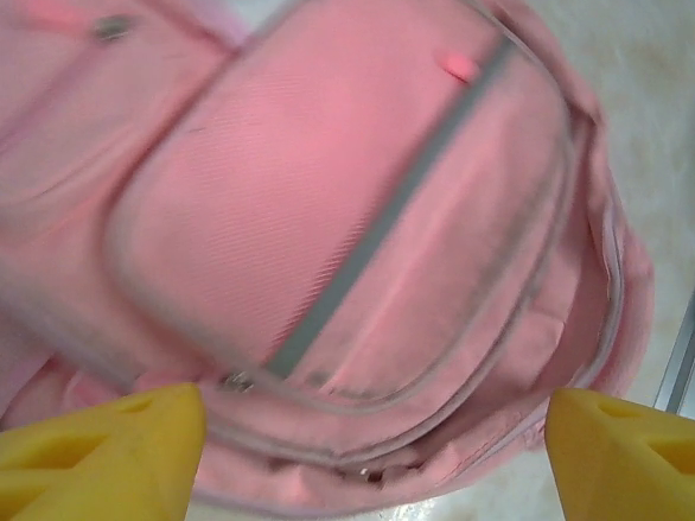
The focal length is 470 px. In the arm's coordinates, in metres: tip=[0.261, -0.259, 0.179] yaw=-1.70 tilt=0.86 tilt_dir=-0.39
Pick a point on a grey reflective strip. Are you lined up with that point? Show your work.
Grey reflective strip: pixel (282, 363)
Going straight down, the gripper lands at: (298, 414)
Offset right in the image: about -0.009 m
Offset up in the image: about 0.019 m
Image right, in the arm's axes = (cos(yaw), sin(yaw)) = (cos(-1.70), sin(-1.70)) = (-0.129, -0.992)
Image up, in the arm's axes = (-sin(yaw), cos(yaw)) = (0.992, -0.129)
Move = offset right * image right + offset up * image up = -0.009 * (-0.129, -0.992) + 0.019 * (0.992, -0.129) = (0.020, 0.006) m
Target = tip + move = (0.261, -0.259) + (0.020, 0.006) = (0.281, -0.253) m
Length of the move = sqrt(0.020^2 + 0.006^2) = 0.021 m
Lined up (within 0.02 m)? 0.021 >= 0.02, so no
